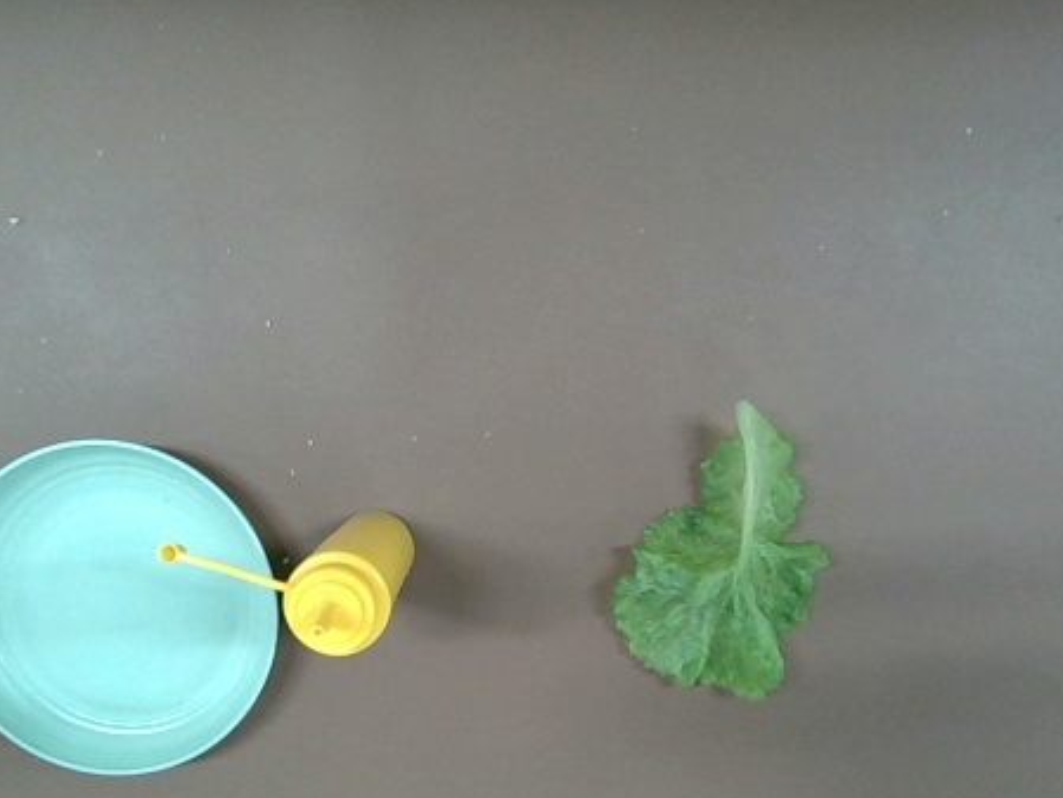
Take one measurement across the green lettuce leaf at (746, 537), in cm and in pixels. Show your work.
True size ≈ 15.3 cm
Edges: (674, 682), (792, 447)
Size in pixels = √((792 − 674)² + (682 − 447)²) = 263 px
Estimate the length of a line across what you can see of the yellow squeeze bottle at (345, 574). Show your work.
True size ≈ 4.6 cm
Edges: (317, 546), (389, 618)
Size in pixels = √((389 − 317)² + (618 − 546)²) = 102 px
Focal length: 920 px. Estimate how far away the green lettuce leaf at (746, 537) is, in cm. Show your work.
Distance = focal length × true size ÷ size in pixels = 920 × 15.3 ÷ 263 = 53.5 cm
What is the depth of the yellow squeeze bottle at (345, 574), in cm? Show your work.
Distance = focal length × true size ÷ size in pixels = 920 × 4.6 ÷ 102 = 41.5 cm
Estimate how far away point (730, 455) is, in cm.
52.7
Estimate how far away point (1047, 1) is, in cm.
50.2
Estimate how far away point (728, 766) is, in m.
0.562
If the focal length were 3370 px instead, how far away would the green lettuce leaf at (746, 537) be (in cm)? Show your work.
Distance = focal length × true size ÷ size in pixels = 3370 × 15.3 ÷ 263 = 196.0 cm
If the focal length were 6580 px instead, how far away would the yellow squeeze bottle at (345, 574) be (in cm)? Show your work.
Distance = focal length × true size ÷ size in pixels = 6580 × 4.6 ÷ 102 = 296.7 cm
